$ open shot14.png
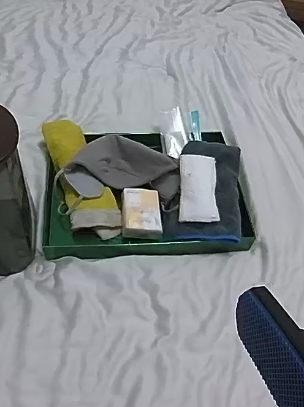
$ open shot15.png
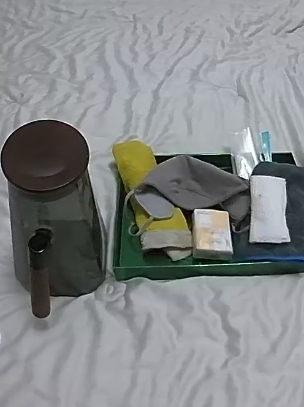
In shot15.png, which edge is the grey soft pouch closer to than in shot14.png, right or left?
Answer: Right
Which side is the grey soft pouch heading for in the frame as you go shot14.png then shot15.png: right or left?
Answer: Right
